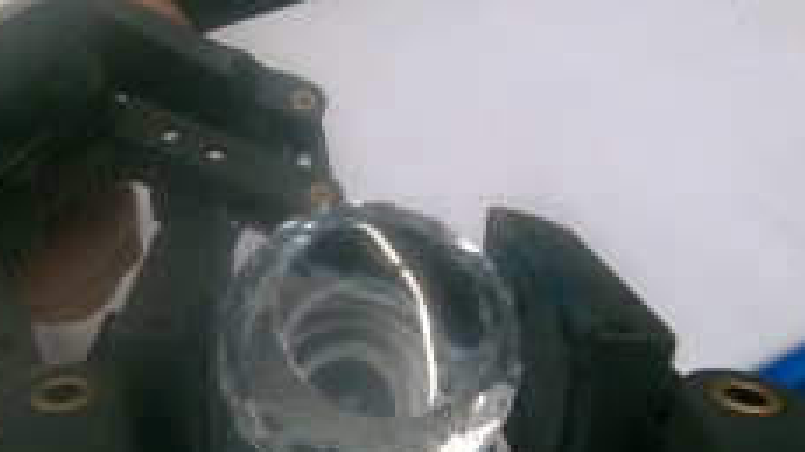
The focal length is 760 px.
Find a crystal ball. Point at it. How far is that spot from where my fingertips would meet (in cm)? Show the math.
Where the fingertips would meet: at (356, 292), depth ≈ 11.2 cm
Crystal ball: at (365, 324), depth ≈ 8.6 cm
Forward = object depth - fingertip depth = 8.6 - 11.2 = -2.6 cm
Right of the fingertips ≈ -0.1 cm
Down from the fingertips ≈ 0.2 cm
Total distance = √(forward² + right² + down²) = √((-2.6)² + (-0.1)² + 0.2²) = 2.6 cm
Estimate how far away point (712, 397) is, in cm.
6.9
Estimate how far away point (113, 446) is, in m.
0.064
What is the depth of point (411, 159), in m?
0.339
